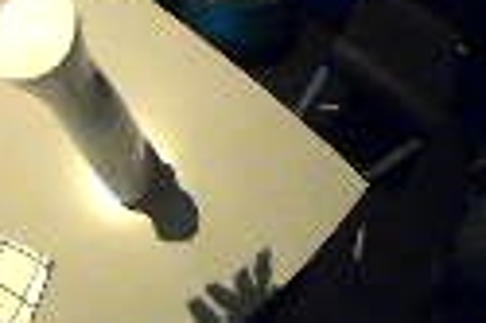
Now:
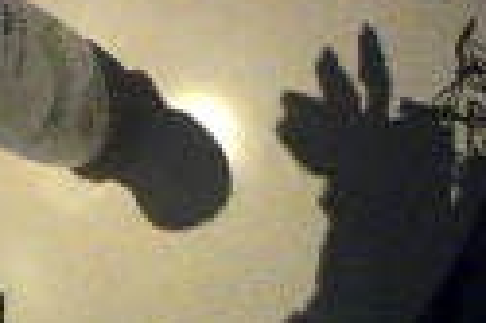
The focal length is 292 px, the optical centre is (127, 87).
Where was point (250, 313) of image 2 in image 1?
[190, 282]
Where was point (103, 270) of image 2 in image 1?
[124, 254]
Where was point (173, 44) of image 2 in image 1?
[185, 157]
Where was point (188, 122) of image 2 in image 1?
[183, 196]
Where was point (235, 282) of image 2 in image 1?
[187, 268]
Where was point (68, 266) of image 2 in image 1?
[104, 249]
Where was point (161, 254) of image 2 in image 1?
[157, 251]
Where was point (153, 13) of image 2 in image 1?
[179, 137]
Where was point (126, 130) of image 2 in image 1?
[152, 191]
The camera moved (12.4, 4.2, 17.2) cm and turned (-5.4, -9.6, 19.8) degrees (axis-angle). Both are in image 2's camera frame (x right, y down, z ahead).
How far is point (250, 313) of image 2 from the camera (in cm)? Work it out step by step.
Same point in image 1: (190, 282)
Lens distortion: too large to triangulate
Estimated depth ≈ 10.6 cm
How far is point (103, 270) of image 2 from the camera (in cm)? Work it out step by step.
Same point in image 1: (124, 254)
Lens distortion: too large to triangulate
Estimated depth ≈ 14.9 cm
